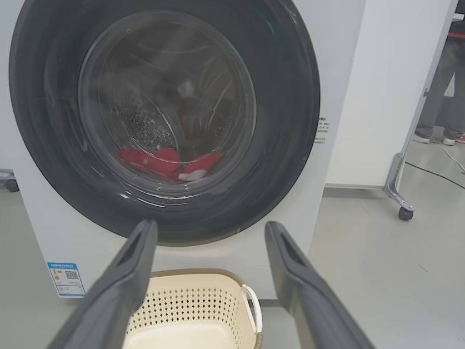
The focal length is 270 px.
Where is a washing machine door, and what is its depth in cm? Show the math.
Location: (287, 128)
Opposite edges: (15, 117), (318, 117)
Span in the image = 318 - 15 = 303 px
Real span: about 48.0 cm
Depth = focal length * real span / span in the image = 270 * 48.0 / 303 = 42.8 cm
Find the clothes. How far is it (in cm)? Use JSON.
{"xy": [163, 162], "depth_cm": 56.1}
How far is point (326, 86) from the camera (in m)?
0.428
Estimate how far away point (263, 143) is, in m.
0.458
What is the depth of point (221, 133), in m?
0.511
